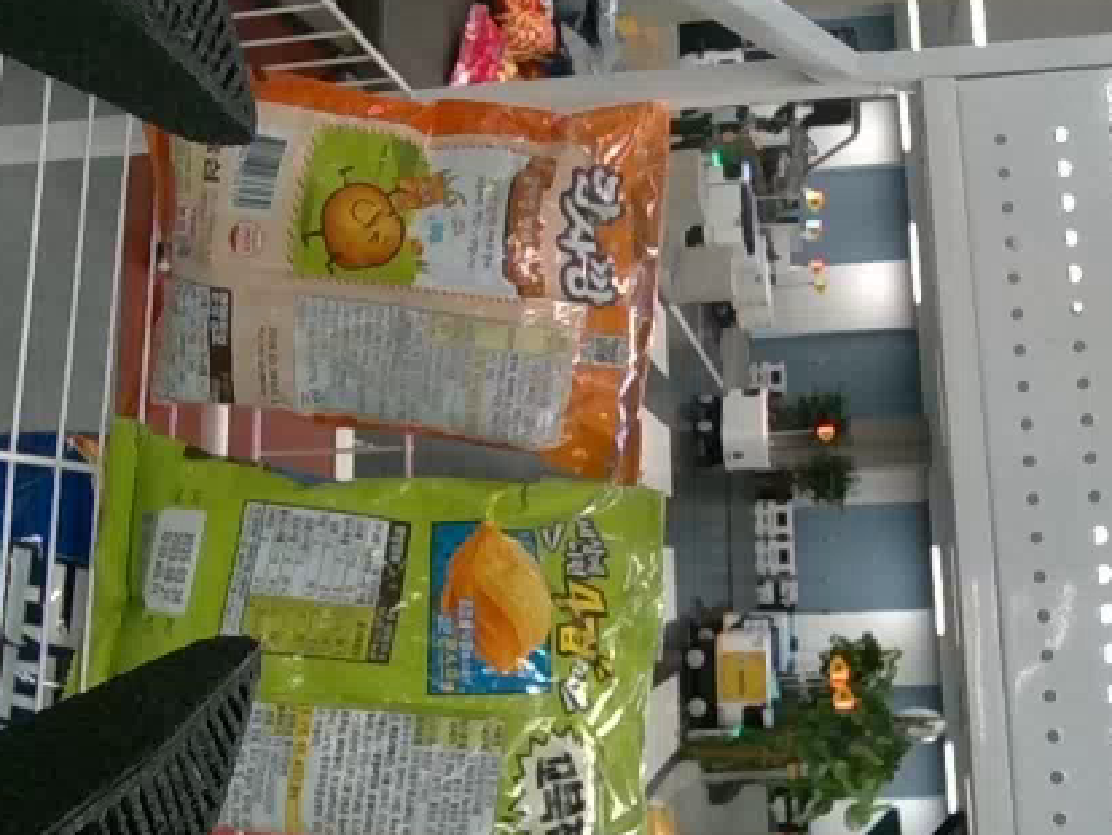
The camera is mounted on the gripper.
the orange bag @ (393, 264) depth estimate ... 42.7 cm
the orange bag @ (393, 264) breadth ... 13.6 cm
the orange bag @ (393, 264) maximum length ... 20.1 cm
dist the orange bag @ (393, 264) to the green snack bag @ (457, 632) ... 15.1 cm
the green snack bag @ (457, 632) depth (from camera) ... 42.5 cm
